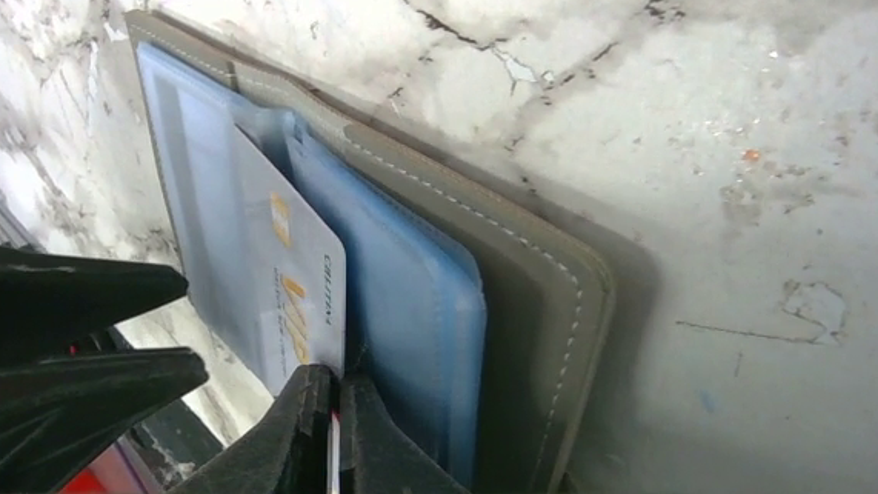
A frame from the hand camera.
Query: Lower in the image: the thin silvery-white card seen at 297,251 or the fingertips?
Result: the fingertips
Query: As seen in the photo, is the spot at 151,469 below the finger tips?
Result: yes
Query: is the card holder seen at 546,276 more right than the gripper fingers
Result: yes
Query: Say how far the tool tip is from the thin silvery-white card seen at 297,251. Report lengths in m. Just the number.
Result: 0.030
